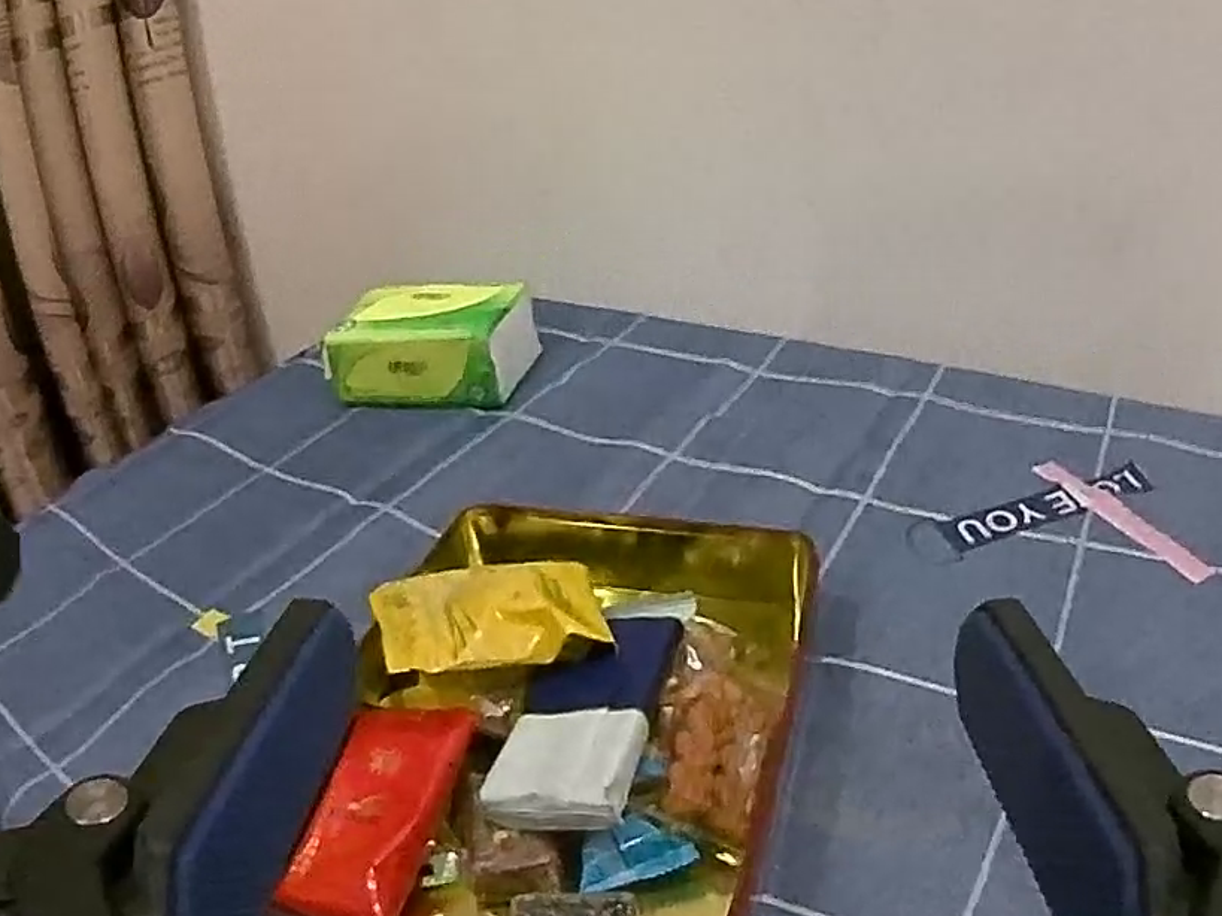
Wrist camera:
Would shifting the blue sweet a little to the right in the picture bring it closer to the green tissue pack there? no
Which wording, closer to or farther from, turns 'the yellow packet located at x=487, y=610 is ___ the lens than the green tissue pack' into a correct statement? closer to
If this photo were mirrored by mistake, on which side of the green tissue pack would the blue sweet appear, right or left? left
